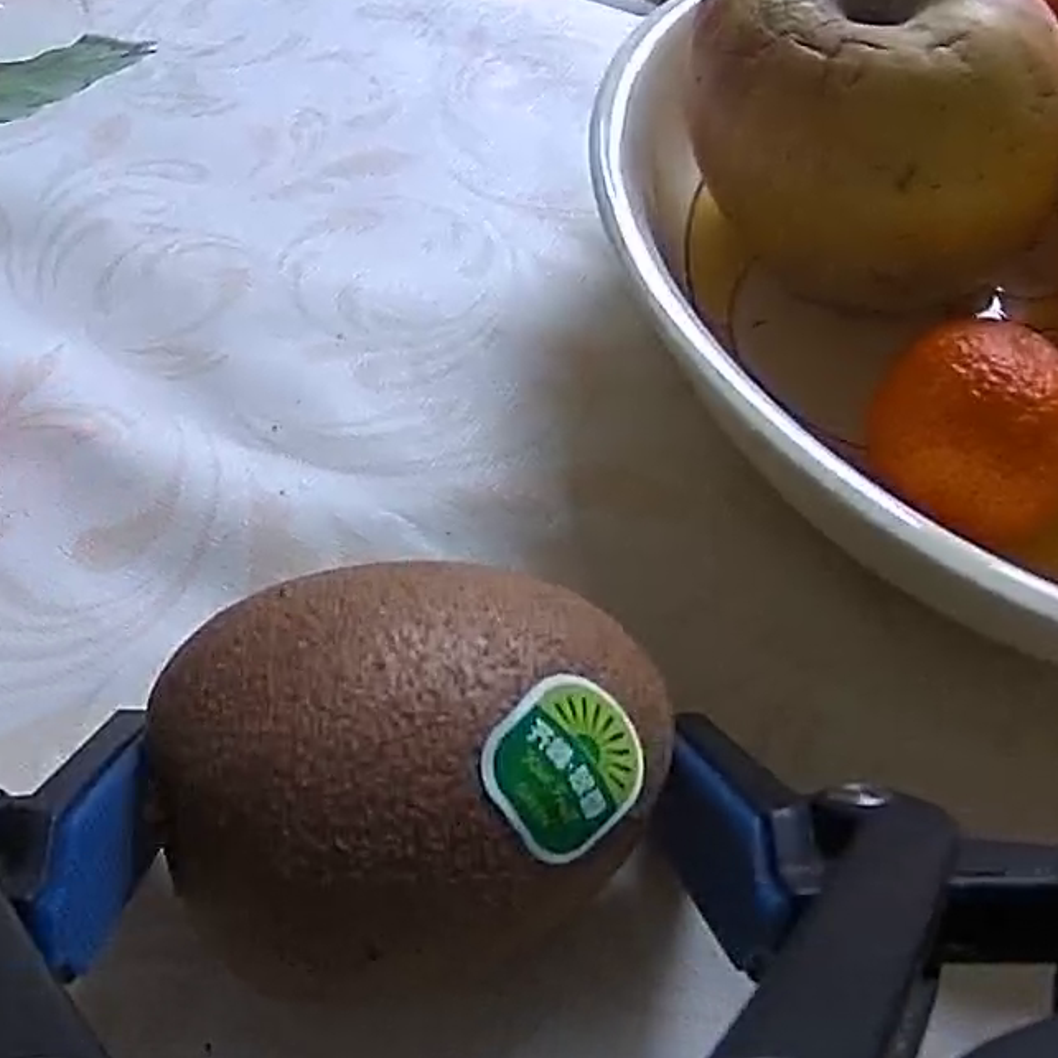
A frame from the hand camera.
Q: For the shortest reach from an image edge to the brown kiwi, should the arm enter from the right or left edge?
A: Left
Q: Hooking the brown kiwi and towing it rightward across the picture would take it which way, away from the centre or toward the centre?
A: Toward the centre
